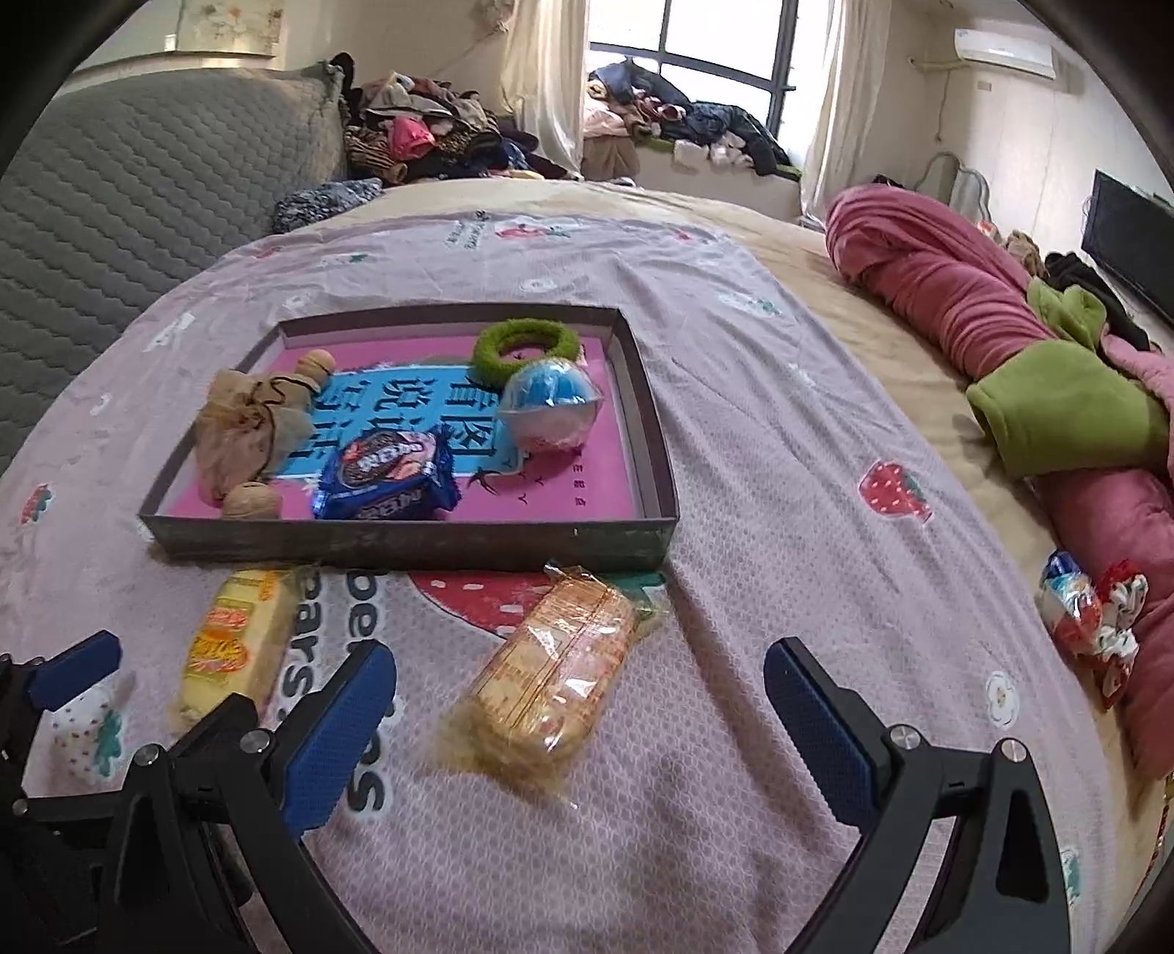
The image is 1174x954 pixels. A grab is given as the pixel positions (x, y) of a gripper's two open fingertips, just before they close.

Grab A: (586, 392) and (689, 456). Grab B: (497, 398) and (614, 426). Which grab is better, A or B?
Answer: B

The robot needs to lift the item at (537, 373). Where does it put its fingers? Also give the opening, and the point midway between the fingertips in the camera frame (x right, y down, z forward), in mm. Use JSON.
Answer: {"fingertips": [[473, 426], [626, 423]], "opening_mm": 82, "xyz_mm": [-17, -48, 235]}

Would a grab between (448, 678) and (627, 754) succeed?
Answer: Yes

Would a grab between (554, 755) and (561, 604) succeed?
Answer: No

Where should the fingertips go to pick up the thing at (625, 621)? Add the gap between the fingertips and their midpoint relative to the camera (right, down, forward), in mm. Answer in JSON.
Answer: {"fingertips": [[489, 636], [635, 713]], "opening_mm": 64, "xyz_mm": [-9, 60, 160]}

